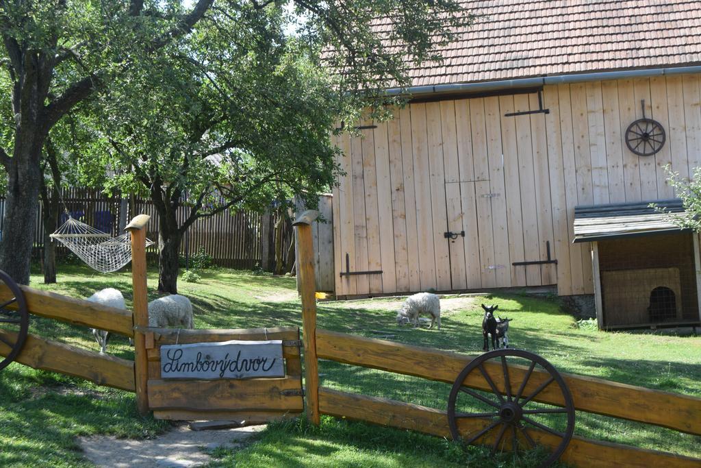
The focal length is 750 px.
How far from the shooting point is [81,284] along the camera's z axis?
47.4ft

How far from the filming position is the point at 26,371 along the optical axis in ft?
24.4

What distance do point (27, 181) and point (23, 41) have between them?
6.21 ft

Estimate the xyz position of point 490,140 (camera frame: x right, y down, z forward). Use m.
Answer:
(3.09, -2.07, 16.52)

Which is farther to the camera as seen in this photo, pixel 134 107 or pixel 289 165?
pixel 289 165

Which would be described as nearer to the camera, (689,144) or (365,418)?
(365,418)

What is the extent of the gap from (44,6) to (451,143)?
9.80 metres

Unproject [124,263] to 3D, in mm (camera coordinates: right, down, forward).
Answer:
(-4205, 547, 13891)

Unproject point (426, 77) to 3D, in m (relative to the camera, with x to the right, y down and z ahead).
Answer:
(1.68, -3.43, 16.44)

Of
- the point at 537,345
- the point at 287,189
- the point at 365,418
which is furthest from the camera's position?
the point at 287,189

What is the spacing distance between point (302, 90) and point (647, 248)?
8497mm

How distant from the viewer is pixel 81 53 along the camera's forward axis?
10297 millimetres

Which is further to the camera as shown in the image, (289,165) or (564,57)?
(564,57)

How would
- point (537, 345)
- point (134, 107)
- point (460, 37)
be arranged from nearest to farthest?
point (134, 107) → point (537, 345) → point (460, 37)

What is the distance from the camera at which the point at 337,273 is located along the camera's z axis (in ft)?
55.7

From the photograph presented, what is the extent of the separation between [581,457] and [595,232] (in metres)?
8.76

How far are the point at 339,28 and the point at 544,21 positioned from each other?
7.10 m

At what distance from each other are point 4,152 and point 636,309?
1241cm

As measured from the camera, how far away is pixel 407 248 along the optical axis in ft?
54.9

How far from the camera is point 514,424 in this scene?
5688 mm

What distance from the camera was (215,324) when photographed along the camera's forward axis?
39.5 feet

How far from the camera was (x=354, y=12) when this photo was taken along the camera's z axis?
12.2m

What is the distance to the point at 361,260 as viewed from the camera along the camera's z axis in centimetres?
1688
